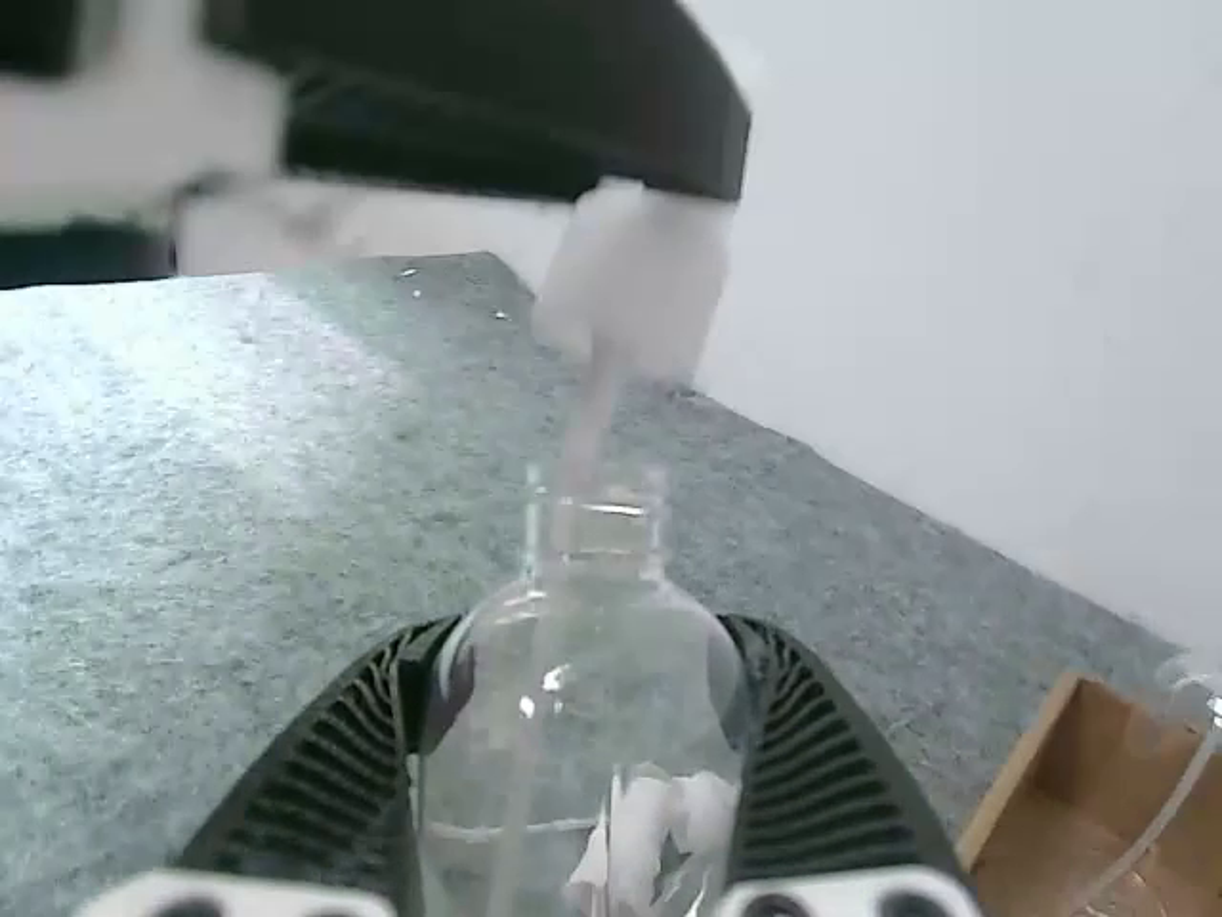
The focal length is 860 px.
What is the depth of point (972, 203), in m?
0.46
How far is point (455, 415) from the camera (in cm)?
50.2
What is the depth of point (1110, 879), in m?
0.29
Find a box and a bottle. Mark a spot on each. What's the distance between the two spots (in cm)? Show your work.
Box: pixel (1083, 782), depth ≈ 31.5 cm
Bottle: pixel (583, 763), depth ≈ 10.1 cm
Offset in the image plane ≈ 18.9 cm
Depth offset = 31.5 − 10.1 = 21.4 cm
Distance = √(offset in the image plane² + depth offset²) = √(18.9² + 21.4²) = 28.6 cm
